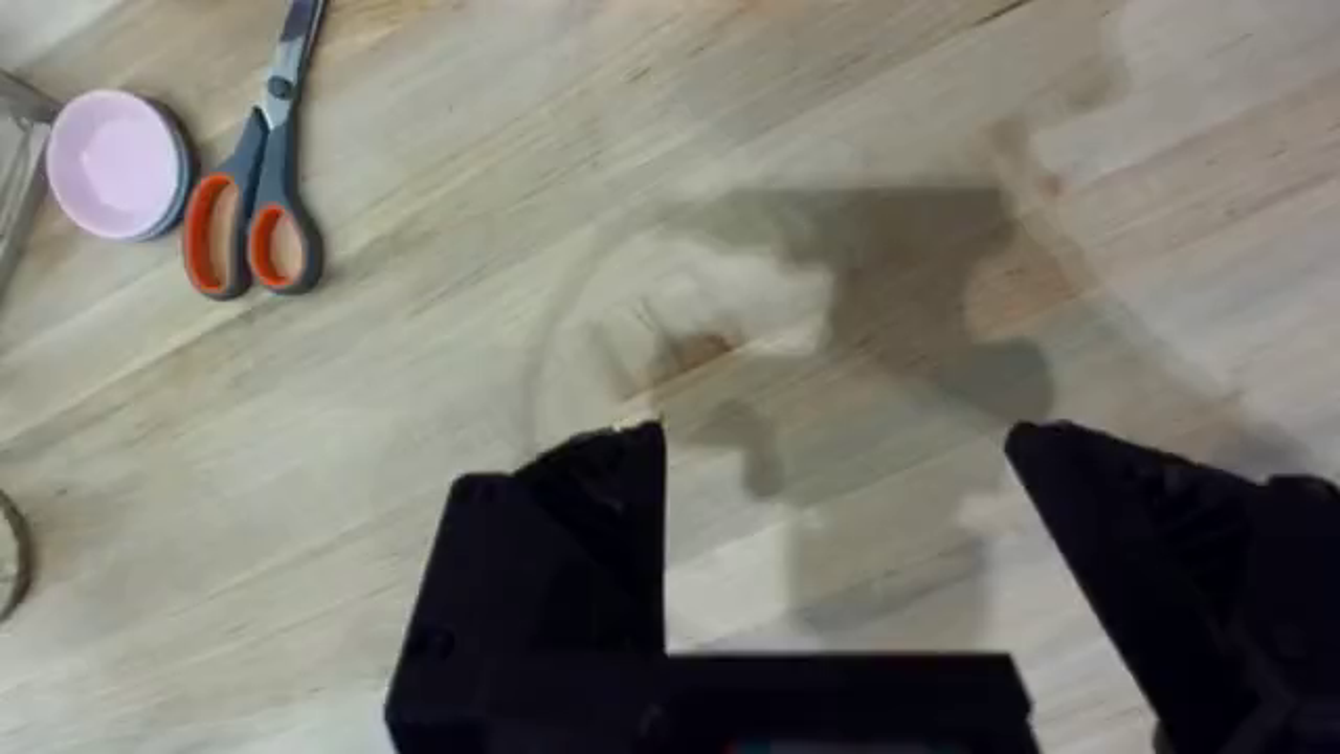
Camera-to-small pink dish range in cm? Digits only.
42.2
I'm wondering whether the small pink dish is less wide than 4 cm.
no
